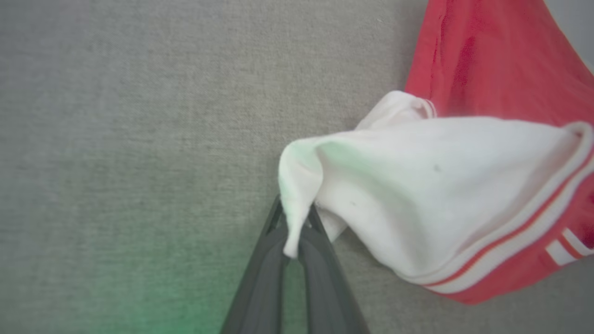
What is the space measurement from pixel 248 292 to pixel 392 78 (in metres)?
0.144

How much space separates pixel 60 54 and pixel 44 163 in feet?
0.211

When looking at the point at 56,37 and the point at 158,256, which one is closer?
the point at 158,256

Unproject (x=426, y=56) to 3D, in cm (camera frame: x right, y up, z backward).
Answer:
(9.1, 7.2, -15.7)

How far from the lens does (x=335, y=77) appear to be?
0.452 ft

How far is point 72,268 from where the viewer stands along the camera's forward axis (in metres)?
0.081

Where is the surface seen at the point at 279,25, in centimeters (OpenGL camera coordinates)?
(-1.0, 8.9, -15.0)

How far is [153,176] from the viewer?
0.096m

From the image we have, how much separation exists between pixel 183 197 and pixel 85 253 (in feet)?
0.130

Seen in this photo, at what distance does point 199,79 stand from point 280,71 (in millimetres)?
44

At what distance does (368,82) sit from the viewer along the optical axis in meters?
0.141

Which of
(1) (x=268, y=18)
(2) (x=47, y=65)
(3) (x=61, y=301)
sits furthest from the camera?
(1) (x=268, y=18)

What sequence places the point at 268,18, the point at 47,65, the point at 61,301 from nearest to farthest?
the point at 61,301 < the point at 47,65 < the point at 268,18

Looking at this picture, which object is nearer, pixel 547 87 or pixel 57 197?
pixel 57 197

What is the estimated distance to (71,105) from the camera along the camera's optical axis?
0.337ft

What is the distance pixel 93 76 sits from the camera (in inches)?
4.35

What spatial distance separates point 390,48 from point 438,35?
4.3 cm

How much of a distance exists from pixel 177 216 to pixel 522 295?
168 mm

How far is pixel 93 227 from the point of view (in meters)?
0.086

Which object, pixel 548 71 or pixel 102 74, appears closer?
pixel 102 74

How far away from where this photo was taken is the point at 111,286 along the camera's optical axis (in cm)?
8.1

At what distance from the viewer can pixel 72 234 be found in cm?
8.4

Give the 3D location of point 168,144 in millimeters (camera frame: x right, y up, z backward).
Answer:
(-57, 7, -102)
